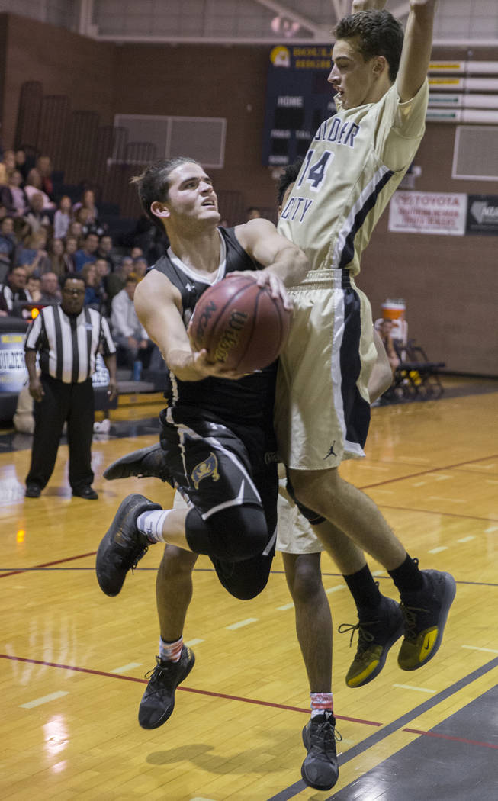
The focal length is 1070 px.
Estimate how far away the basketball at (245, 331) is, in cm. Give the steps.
Edges: (203, 293), (276, 359)
Actual size ≈ 26.1 cm
Size in pixels = √((276 − 203)² + (359 − 293)²) = 98 px
Distance from the camera = focal length × actual size / size in pixels = 1070 × 26.1 / 98 = 285.0 cm
